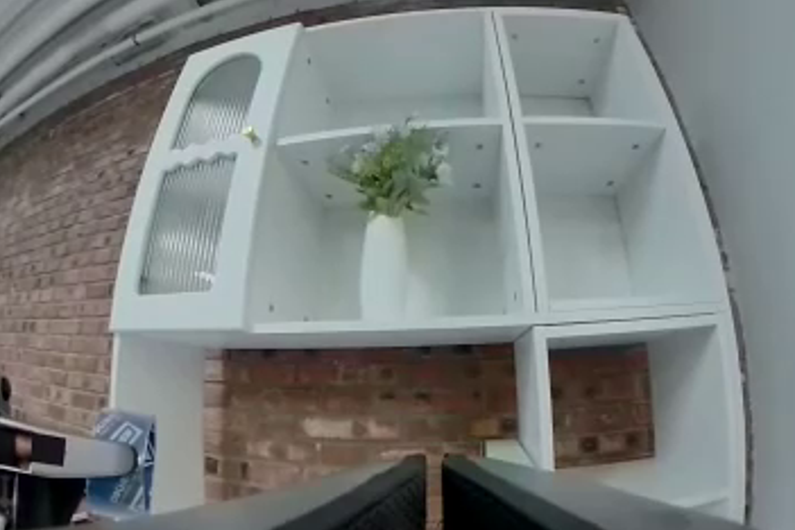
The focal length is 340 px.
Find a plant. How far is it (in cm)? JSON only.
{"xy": [397, 166], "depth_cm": 50.9}
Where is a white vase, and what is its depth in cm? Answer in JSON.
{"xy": [381, 259], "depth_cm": 53.3}
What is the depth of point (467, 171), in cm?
65.2
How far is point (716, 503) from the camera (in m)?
0.37
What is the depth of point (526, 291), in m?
0.45
